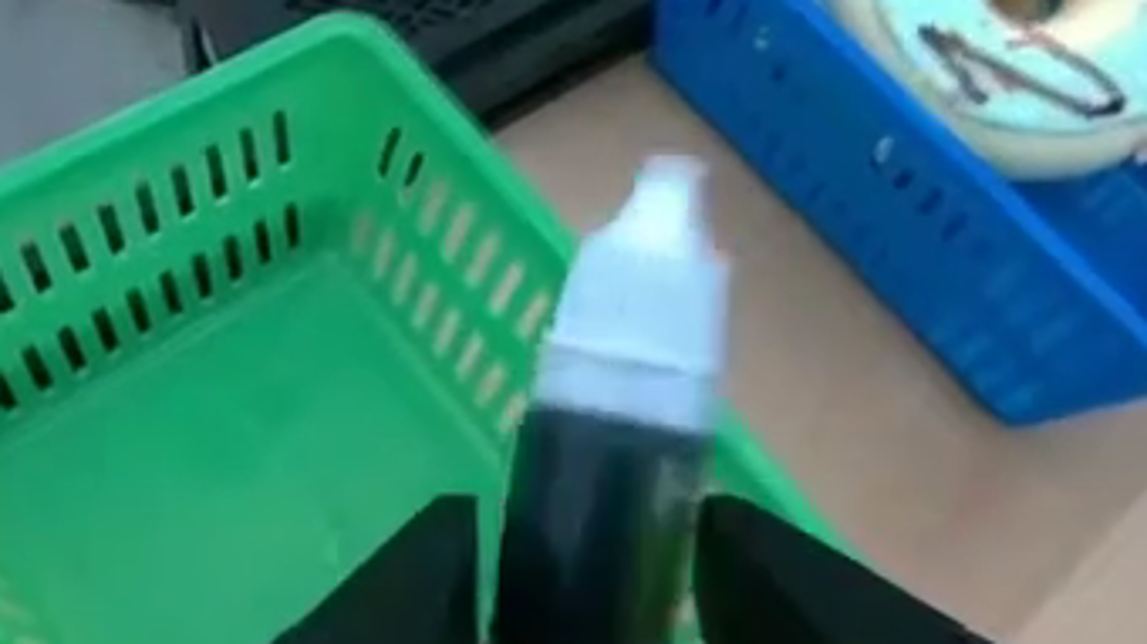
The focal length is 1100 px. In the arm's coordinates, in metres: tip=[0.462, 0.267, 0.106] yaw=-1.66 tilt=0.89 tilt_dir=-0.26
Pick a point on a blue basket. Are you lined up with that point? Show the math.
Blue basket: at (1081, 261)
Going straight down, the gripper lands at: (582, 532)
Gap right in the picture ≈ 0.108 m
Gap up in the picture ≈ 0.073 m
Picture right, in the arm's axes = (cos(yaw), sin(yaw)) = (cos(-1.66), sin(-1.66)) = (-0.089, -0.996)
Picture up, in the arm's axes = (-sin(yaw), cos(yaw)) = (0.996, -0.089)
Move = gap right × picture right + gap up × picture up = 0.108 × (-0.089, -0.996) + 0.073 × (0.996, -0.089) = (0.063, -0.114) m
Target = tip + move = (0.462, 0.267) + (0.063, -0.114) = (0.525, 0.153) m
Length of the move = √(0.063² + (-0.114)²) = 0.130 m
Lined up (within 0.02 m)? 0.130 ≥ 0.02, so no
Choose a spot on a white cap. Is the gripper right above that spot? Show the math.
White cap: at (635, 311)
Going straight down, the gripper lands at: (582, 532)
Gap right in the picture ≈ 0.001 m
Gap up in the picture ≈ 0.015 m
Picture right, in the arm's axes = (cos(yaw), sin(yaw)) = (cos(-1.66), sin(-1.66)) = (-0.089, -0.996)
Picture up, in the arm's axes = (-sin(yaw), cos(yaw)) = (0.996, -0.089)
Move = gap right × picture right + gap up × picture up = 0.001 × (-0.089, -0.996) + 0.015 × (0.996, -0.089) = (0.015, -0.002) m
Target = tip + move = (0.462, 0.267) + (0.015, -0.002) = (0.477, 0.265) m
Length of the move = √(0.015² + (-0.002)²) = 0.015 m
Lined up (within 0.02 m)? 0.015 < 0.02, so yes
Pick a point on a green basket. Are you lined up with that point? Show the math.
Green basket: at (123, 453)
Going straight down, the gripper lands at: (582, 532)
Gap right in the picture ≈ -0.059 m
Gap up in the picture ≈ 0.047 m
Picture right, in the arm's axes = (cos(yaw), sin(yaw)) = (cos(-1.66), sin(-1.66)) = (-0.089, -0.996)
Picture up, in the arm's axes = (-sin(yaw), cos(yaw)) = (0.996, -0.089)
Move = gap right × picture right + gap up × picture up = -0.059 × (-0.089, -0.996) + 0.047 × (0.996, -0.089) = (0.052, 0.055) m
Target = tip + move = (0.462, 0.267) + (0.052, 0.055) = (0.514, 0.322) m
Length of the move = √(0.052² + 0.055²) = 0.076 m
Lined up (within 0.02 m)? 0.076 ≥ 0.02, so no
